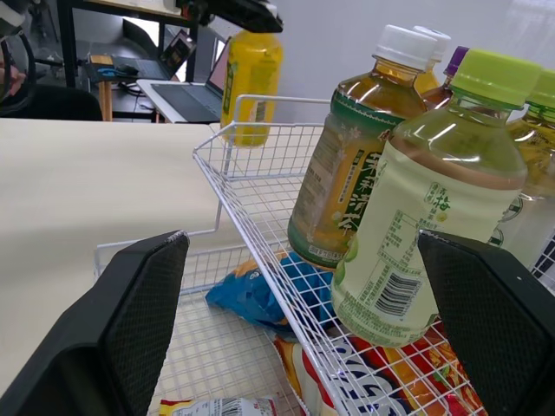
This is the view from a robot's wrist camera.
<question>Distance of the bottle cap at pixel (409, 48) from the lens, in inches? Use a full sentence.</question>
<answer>Looking through the camera, the bottle cap at pixel (409, 48) is about 6.6 inches away.</answer>
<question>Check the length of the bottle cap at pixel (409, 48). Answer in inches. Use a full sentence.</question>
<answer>Physically, the bottle cap at pixel (409, 48) is about 1.1 inches in length.</answer>
